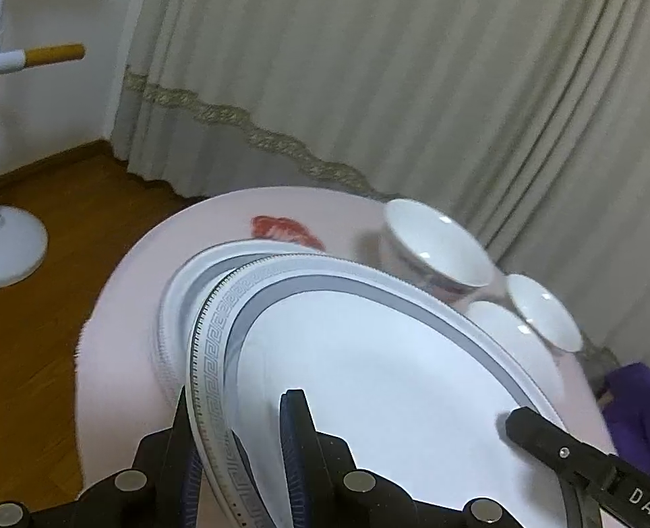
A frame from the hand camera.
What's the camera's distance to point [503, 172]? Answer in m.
1.267

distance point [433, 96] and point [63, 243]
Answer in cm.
136.3

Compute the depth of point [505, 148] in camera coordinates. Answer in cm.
124.6

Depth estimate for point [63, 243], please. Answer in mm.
1251

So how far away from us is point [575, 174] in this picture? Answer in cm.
120.9

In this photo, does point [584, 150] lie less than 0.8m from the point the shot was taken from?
no

